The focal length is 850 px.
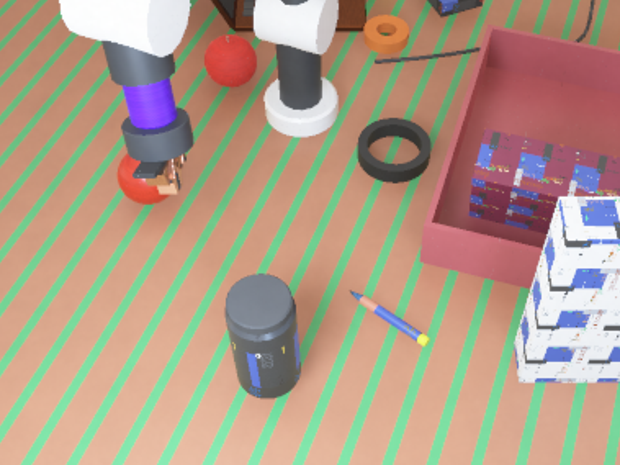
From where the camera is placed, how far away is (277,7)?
42.72 inches

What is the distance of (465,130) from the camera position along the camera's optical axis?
1.204m

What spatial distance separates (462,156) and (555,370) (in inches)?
14.35

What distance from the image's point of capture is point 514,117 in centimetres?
123.5

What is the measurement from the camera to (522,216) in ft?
3.491

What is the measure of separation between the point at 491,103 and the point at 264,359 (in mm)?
578

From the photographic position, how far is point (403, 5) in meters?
1.405

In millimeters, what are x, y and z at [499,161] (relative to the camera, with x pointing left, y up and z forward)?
(-223, 84, 989)

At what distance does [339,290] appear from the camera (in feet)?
3.479

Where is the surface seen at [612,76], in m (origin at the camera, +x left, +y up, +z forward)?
(-0.450, 0.232, 1.239)

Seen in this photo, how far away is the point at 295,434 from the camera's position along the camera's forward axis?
0.944 meters

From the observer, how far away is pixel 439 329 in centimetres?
102.0

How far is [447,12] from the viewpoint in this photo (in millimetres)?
1379

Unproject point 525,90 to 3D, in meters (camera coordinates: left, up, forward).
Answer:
(-0.326, 0.214, 1.268)
